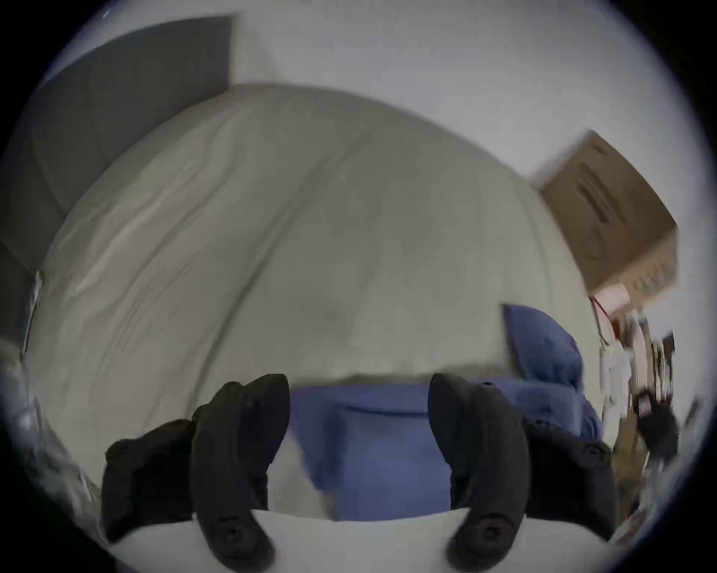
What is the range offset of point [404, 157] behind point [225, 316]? 214 millimeters, approximately.
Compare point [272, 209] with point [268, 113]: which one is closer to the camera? It looks like point [272, 209] is nearer.
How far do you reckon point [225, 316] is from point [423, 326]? 194 millimeters or so.
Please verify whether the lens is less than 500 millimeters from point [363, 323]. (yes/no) Yes.
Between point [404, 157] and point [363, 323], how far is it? I get 363 millimeters.
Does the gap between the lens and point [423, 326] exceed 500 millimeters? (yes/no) No.
